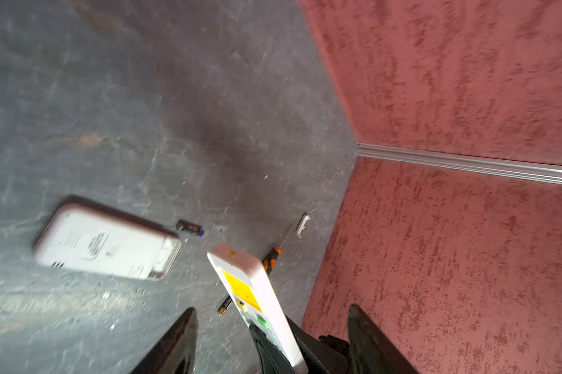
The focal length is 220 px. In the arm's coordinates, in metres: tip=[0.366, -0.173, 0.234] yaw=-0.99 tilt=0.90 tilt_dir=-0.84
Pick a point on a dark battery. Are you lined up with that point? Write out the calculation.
Dark battery: pixel (189, 227)
Going straight down, the gripper lands at: (99, 197)
Gap right in the picture ≈ 0.090 m
Gap up in the picture ≈ -0.069 m
Picture right, in the arm's axes = (cos(yaw), sin(yaw)) = (cos(-0.99), sin(-0.99)) = (0.549, -0.836)
Picture up, in the arm's axes = (-sin(yaw), cos(yaw)) = (0.836, 0.549)
Move = gap right * picture right + gap up * picture up = 0.090 * (0.549, -0.836) + (-0.069) * (0.836, 0.549) = (-0.008, -0.113) m
New position = tip + move = (0.366, -0.173) + (-0.008, -0.113) = (0.358, -0.286) m
Distance to move = sqrt((-0.008)^2 + (-0.113)^2) = 0.113 m
Lined up (within 0.02 m)? 0.113 >= 0.02, so no
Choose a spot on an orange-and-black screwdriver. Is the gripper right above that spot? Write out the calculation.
Orange-and-black screwdriver: pixel (272, 258)
Going straight down, the gripper lands at: (99, 197)
Gap right in the picture ≈ 0.263 m
Gap up in the picture ≈ -0.208 m
Picture right, in the arm's axes = (cos(yaw), sin(yaw)) = (cos(-0.99), sin(-0.99)) = (0.549, -0.836)
Picture up, in the arm's axes = (-sin(yaw), cos(yaw)) = (0.836, 0.549)
Move = gap right * picture right + gap up * picture up = 0.263 * (0.549, -0.836) + (-0.208) * (0.836, 0.549) = (-0.030, -0.334) m
New position = tip + move = (0.366, -0.173) + (-0.030, -0.334) = (0.336, -0.507) m
Distance to move = sqrt((-0.030)^2 + (-0.334)^2) = 0.335 m
Lined up (within 0.02 m)? 0.335 >= 0.02, so no
